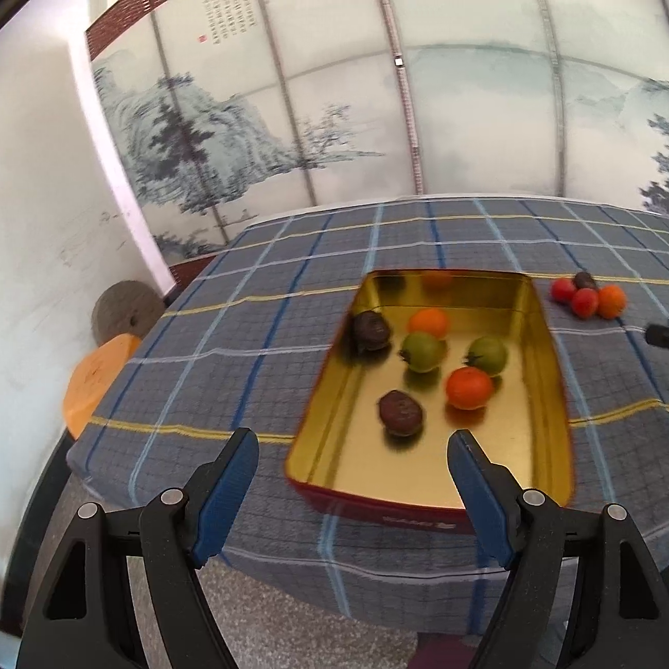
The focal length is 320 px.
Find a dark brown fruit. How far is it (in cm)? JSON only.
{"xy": [400, 412], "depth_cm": 22.4}
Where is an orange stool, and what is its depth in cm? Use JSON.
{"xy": [93, 374], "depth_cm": 68.3}
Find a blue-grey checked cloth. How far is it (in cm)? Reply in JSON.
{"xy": [240, 347], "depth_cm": 36.1}
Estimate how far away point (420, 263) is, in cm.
41.8
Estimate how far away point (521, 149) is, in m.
0.745
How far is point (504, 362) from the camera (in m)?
0.241
